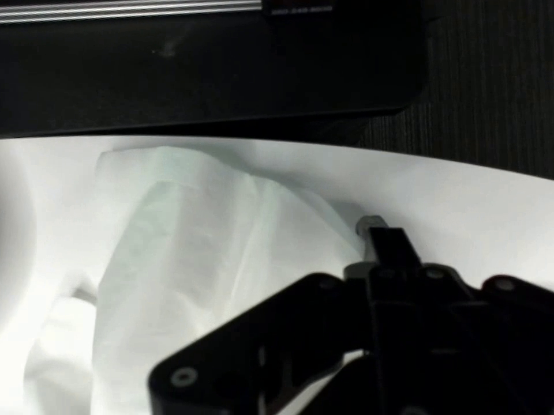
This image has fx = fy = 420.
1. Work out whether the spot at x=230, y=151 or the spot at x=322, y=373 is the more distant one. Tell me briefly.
Looks like the spot at x=230, y=151.
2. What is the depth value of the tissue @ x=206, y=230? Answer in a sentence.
The tissue @ x=206, y=230 sits about 20.9 centimeters away.
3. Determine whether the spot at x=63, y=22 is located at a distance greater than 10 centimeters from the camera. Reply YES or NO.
YES
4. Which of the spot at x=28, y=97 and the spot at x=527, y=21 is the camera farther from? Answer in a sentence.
That's the spot at x=527, y=21.
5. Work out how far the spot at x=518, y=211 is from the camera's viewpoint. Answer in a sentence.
It's roughly 21.6 centimeters from the lens.
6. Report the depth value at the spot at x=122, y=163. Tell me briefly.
Approximately 21.6 centimeters.
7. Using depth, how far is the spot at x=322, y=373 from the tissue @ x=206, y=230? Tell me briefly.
Looks like 10.8 centimeters.
